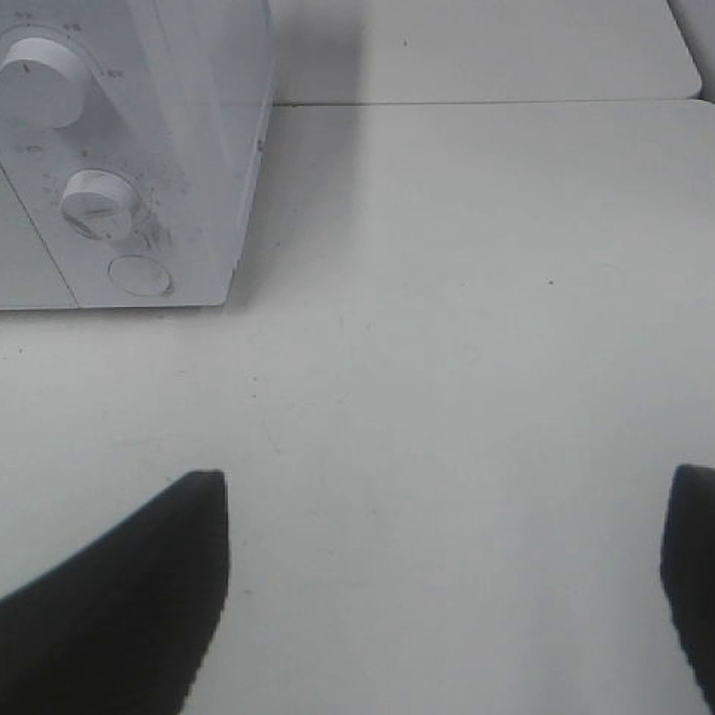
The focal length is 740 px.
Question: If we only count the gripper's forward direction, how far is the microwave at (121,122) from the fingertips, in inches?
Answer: roughly 11.2 inches

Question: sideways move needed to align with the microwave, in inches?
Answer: left 6.1 inches

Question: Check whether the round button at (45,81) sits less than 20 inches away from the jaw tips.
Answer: yep

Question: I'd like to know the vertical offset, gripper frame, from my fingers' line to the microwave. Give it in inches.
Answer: up 1.4 inches

